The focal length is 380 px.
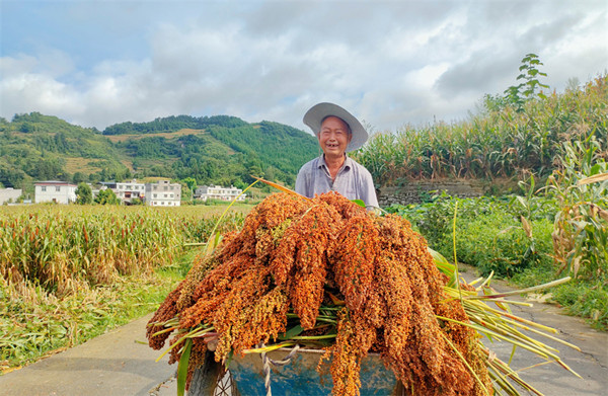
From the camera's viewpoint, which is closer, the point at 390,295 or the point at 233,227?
the point at 390,295

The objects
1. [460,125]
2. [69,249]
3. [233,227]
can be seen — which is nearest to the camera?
[69,249]

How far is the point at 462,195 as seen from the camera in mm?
11656

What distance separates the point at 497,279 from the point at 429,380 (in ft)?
19.4

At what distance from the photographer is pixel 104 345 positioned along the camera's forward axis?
399 cm

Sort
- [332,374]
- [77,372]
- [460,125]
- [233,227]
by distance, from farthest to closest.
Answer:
[460,125]
[233,227]
[77,372]
[332,374]

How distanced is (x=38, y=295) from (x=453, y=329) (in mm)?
5438

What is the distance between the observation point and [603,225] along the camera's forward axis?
13.8ft

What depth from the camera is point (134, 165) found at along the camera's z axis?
244 ft

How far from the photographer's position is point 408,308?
3.61 ft

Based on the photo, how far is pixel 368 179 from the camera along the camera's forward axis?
2934 millimetres

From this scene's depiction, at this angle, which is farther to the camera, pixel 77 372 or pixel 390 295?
pixel 77 372

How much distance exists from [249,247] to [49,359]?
356 cm

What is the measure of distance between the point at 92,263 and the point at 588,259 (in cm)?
715

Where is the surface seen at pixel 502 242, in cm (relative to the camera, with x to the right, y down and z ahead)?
(344, 77, 661)

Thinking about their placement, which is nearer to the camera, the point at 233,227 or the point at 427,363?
the point at 427,363

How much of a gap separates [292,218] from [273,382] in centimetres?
54

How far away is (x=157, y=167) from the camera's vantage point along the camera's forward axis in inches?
2820

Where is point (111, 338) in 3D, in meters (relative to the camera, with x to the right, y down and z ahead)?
(-2.13, 1.56, 4.22)

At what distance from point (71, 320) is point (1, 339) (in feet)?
2.31

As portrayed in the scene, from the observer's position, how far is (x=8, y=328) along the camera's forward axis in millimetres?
4020

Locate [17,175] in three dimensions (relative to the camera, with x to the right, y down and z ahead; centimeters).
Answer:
(-4163, -324, 5541)

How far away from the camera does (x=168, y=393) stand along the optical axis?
294 centimetres
